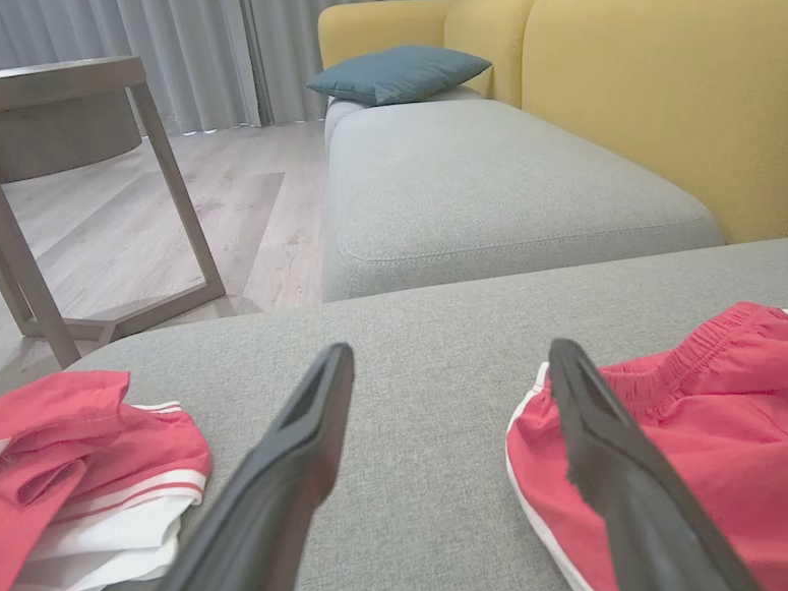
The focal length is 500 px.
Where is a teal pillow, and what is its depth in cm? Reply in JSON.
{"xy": [401, 74], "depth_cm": 159.6}
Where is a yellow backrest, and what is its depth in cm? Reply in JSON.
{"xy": [780, 66], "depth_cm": 61.5}
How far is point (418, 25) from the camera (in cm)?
258.0
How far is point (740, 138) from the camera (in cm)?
69.4
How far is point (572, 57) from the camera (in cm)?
119.1
